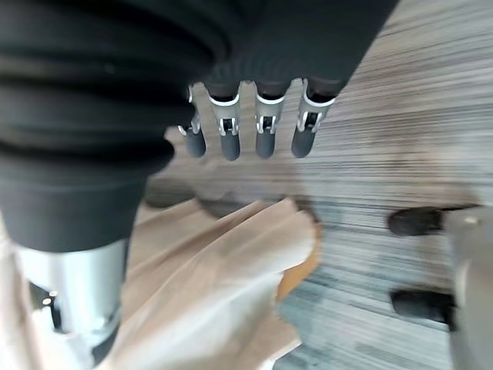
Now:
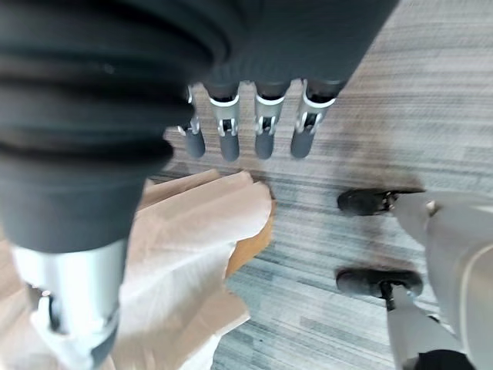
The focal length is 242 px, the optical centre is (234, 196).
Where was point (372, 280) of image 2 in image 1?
[432, 304]
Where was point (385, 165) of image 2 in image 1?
[435, 184]
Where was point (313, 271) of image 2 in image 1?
[365, 294]
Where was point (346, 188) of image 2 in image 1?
[395, 208]
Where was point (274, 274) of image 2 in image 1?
[324, 297]
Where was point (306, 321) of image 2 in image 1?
[361, 346]
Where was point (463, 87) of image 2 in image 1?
out of view
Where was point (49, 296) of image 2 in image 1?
on the gripper
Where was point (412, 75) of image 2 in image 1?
[454, 92]
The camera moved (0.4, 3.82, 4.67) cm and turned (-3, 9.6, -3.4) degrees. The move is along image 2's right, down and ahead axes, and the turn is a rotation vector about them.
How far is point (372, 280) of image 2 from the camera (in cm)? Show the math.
In image 1: (432, 304)
Lens distortion: small
Corrected for the turn = (432, 304) rotated by (3, -9.6, 3.4) degrees = (364, 288)
Parallax in x = 364 − 372 = -8 px, too small to triangulate
Estimated depth ≈ 58.6 cm
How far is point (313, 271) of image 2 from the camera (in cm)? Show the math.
In image 1: (365, 294)
Lens distortion: small
Corrected for the turn = (365, 294) rotated by (3, -9.6, 3.4) degrees = (310, 279)
Parallax in y = 279 − 271 = 8 px, too small to triangulate
Estimated depth ≈ 68.5 cm
